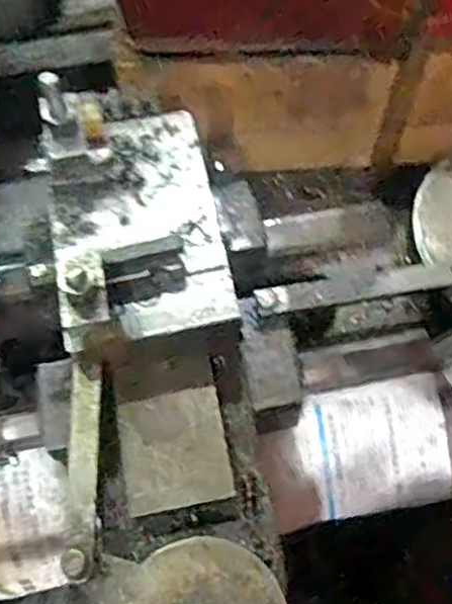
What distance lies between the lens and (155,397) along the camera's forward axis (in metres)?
0.45

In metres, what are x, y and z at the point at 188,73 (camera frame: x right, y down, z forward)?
(-0.033, -0.201, 0.609)

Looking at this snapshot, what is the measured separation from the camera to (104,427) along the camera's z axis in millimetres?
455

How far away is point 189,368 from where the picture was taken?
465 mm

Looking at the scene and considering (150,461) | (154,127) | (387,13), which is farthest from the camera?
(387,13)

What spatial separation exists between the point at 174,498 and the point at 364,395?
220mm

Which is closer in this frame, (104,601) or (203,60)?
(104,601)

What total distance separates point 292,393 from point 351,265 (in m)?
0.14

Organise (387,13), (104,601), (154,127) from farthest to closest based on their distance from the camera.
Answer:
1. (387,13)
2. (154,127)
3. (104,601)

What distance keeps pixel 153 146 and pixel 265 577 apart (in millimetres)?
306

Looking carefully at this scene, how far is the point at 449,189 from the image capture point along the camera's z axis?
0.54 meters

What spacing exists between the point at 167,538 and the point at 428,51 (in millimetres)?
454

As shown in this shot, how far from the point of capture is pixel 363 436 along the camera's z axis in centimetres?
57.3

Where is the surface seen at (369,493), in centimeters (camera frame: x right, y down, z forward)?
(12.1, 16.2, 56.7)

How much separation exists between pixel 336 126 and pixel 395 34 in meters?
0.12

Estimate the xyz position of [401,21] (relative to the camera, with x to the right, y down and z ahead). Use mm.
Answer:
(146, -231, 567)

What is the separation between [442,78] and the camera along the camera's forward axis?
616mm

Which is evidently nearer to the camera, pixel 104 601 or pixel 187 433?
pixel 104 601

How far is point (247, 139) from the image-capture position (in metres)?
0.68

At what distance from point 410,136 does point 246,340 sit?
0.32m

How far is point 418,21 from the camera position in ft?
1.86

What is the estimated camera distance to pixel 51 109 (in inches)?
17.65

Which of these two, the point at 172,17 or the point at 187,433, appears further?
the point at 172,17
